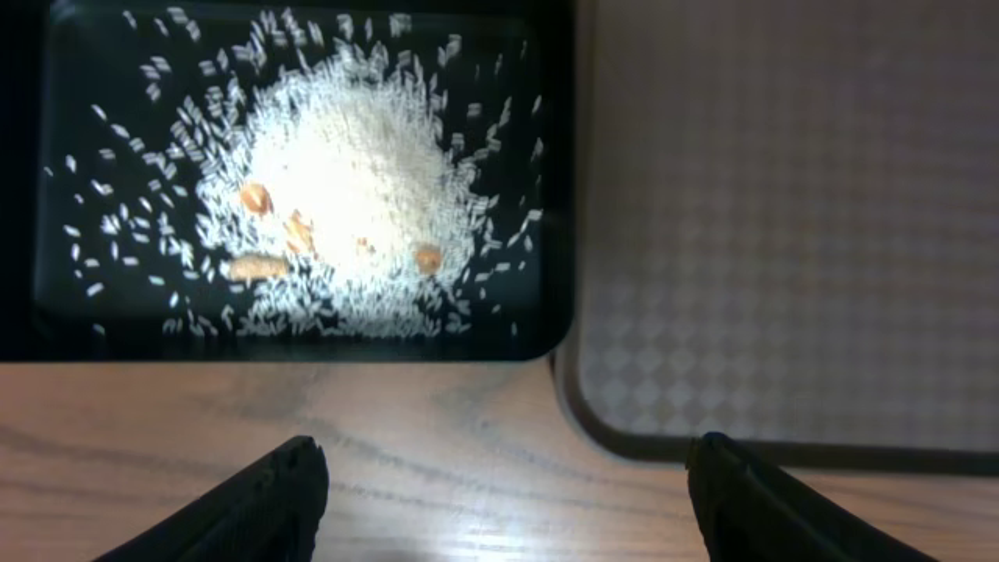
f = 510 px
<question>Tell me how much farther the gripper must advance to line up with the black tray located at (94,337).
A. 19.3 centimeters
B. 9.5 centimeters
C. 13.5 centimeters</question>
<answer>C.</answer>
<question>Should the end effector go left or right so it's aligned with the black tray located at (94,337)?
A. right
B. left</question>
<answer>B.</answer>
